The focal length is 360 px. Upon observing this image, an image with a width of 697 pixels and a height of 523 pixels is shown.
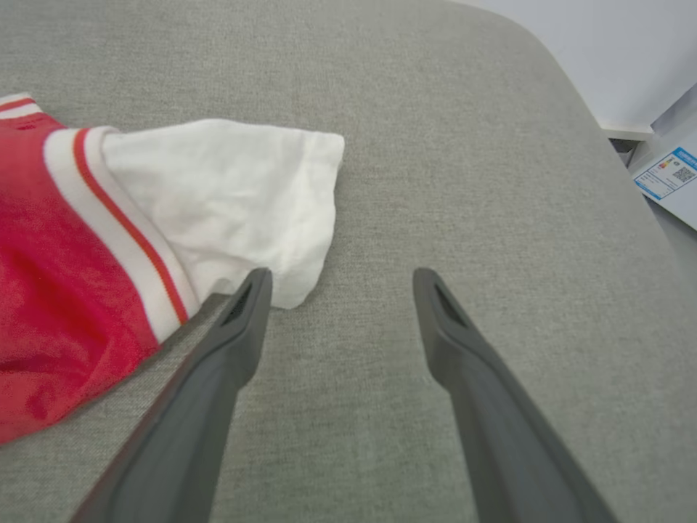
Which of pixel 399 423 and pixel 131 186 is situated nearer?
pixel 131 186

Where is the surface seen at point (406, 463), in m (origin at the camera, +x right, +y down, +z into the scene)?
(0.023, 0.081, 0.142)

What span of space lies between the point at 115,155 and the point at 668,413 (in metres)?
0.28

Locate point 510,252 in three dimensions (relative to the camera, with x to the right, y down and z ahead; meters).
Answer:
(0.089, -0.005, 0.197)

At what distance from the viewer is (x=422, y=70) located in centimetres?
26.0

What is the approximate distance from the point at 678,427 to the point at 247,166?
242mm

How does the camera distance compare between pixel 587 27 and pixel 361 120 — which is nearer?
pixel 361 120

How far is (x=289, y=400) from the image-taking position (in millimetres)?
142

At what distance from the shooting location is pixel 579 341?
0.603 feet

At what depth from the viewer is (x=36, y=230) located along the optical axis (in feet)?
0.36

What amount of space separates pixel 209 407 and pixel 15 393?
9.5 cm

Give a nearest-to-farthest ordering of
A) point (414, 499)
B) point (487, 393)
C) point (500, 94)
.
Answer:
point (487, 393)
point (414, 499)
point (500, 94)

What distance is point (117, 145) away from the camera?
0.380ft

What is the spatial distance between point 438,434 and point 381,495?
3.3cm

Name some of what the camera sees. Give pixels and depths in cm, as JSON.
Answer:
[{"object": "blue-and-white label", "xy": [671, 173], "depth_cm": 69.3}]

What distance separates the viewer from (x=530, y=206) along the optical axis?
8.54 inches

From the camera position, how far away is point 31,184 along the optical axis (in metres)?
0.10

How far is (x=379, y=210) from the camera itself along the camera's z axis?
0.623 feet
